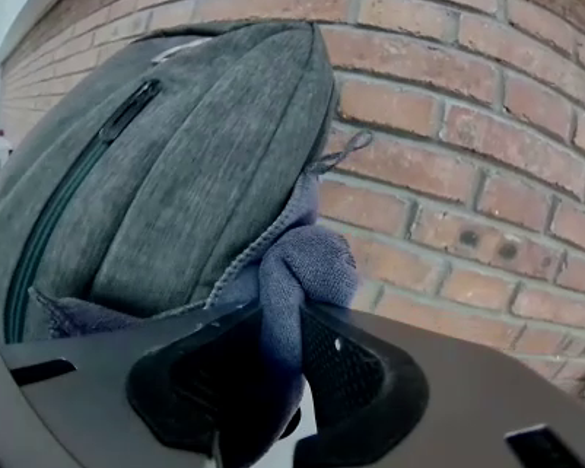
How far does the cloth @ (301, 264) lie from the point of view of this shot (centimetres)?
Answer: 10.5 cm.
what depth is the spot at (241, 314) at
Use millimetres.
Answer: 93 mm.
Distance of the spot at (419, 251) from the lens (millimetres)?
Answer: 243 mm.
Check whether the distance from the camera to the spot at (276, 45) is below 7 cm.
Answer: No.
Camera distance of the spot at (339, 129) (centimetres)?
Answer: 22.5 cm.
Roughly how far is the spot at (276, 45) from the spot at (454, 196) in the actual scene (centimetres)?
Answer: 22.9 cm.
